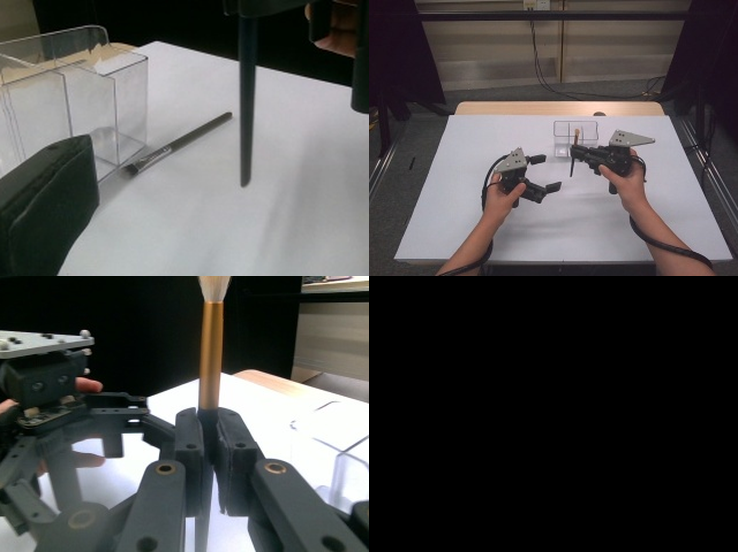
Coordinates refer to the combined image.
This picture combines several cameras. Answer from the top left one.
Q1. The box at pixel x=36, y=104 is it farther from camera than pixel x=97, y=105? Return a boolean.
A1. False

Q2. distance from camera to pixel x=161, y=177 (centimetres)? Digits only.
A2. 26.1

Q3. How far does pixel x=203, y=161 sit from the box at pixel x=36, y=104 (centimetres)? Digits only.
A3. 14.8

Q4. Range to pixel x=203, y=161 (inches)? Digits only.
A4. 11.1

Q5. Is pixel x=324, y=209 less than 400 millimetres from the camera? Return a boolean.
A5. True

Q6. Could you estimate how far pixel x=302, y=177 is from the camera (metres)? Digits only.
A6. 0.269

